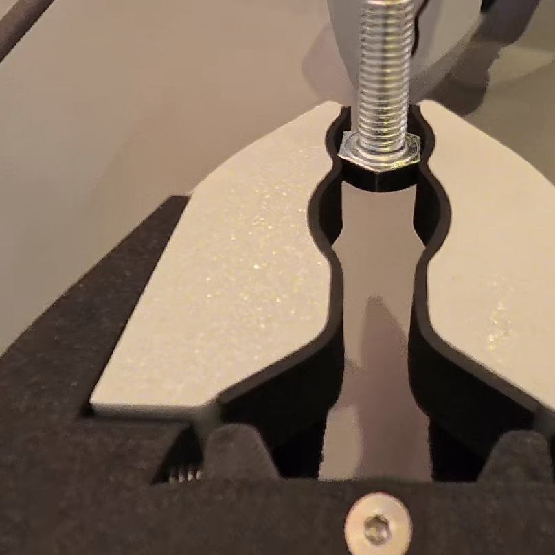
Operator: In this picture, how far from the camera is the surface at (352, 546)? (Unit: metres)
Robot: 0.056
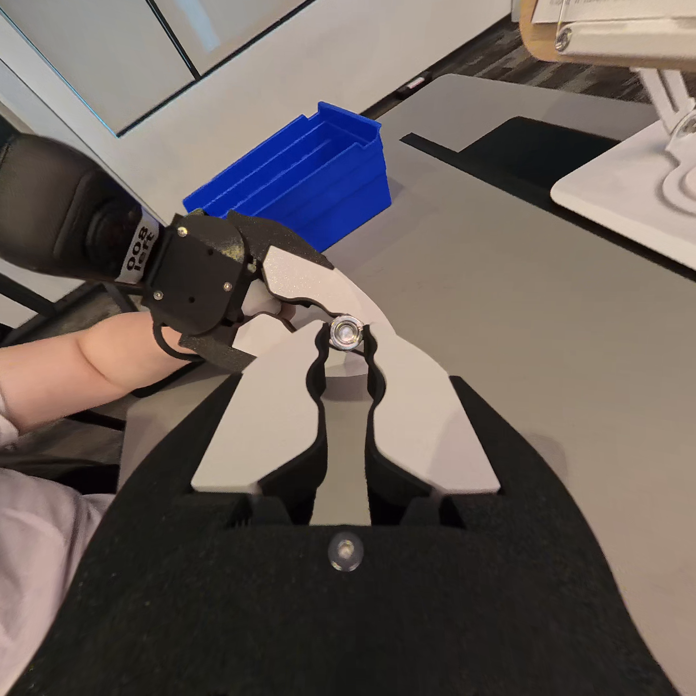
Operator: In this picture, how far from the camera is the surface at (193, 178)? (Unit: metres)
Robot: 2.352
